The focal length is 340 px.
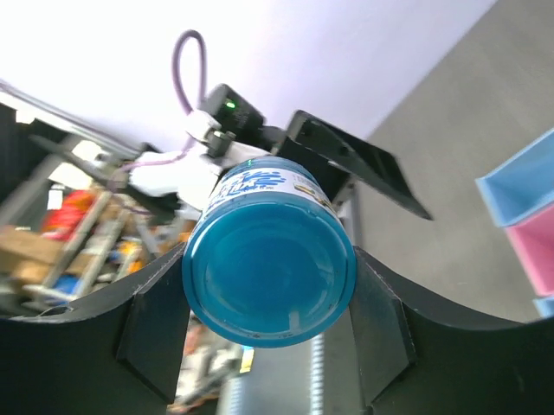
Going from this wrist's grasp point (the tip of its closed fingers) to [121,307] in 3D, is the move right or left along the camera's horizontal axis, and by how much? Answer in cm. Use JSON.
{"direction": "left", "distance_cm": 3.1}

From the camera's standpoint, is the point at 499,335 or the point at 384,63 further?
the point at 384,63

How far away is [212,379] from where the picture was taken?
3.305 feet

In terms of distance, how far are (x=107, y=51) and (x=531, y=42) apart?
2.659 feet

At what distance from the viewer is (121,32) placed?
0.73 meters

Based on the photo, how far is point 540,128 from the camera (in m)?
0.42

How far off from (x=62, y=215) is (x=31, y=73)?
2657 millimetres

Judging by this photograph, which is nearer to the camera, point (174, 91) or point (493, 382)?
point (493, 382)

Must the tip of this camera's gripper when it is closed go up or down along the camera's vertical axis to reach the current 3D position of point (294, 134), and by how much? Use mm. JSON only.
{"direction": "up", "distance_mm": 74}

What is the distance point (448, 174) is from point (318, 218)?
1.598 feet

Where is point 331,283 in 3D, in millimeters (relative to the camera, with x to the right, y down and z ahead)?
(19, 27, 122)

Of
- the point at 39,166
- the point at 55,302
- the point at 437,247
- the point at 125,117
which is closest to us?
the point at 437,247

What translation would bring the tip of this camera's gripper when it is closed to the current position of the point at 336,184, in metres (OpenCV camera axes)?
(0.056, -0.039, 0.163)

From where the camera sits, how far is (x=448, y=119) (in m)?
0.58

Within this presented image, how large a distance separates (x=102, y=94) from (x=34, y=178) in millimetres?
3513

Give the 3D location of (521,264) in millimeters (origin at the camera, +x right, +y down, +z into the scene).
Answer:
(267, 63, 368)

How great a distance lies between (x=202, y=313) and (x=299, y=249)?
42 millimetres

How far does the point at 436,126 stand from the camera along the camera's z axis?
60.5 centimetres

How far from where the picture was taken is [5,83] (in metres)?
0.85

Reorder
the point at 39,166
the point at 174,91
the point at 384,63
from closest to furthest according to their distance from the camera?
the point at 384,63
the point at 174,91
the point at 39,166

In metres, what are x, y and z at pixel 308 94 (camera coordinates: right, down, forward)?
(0.070, -0.262, 0.787)

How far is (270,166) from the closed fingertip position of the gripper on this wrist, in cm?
3.7

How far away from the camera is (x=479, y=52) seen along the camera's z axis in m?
0.58

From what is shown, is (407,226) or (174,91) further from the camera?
(174,91)

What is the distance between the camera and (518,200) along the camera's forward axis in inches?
14.93

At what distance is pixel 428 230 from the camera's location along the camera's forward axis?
515 millimetres

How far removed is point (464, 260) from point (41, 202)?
161.64 inches
